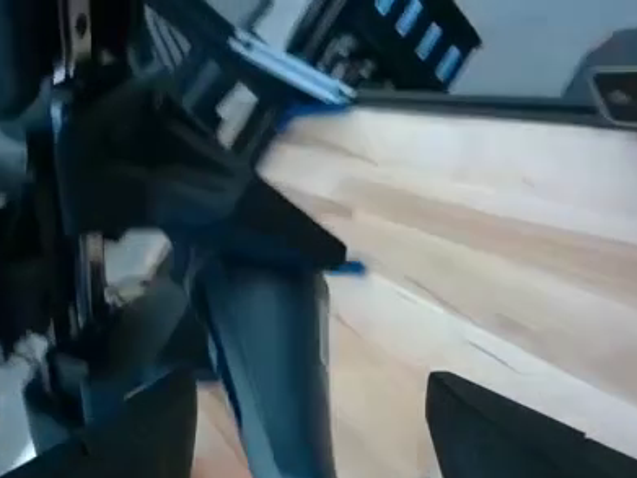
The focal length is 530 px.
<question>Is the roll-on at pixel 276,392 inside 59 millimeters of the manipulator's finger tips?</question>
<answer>yes</answer>
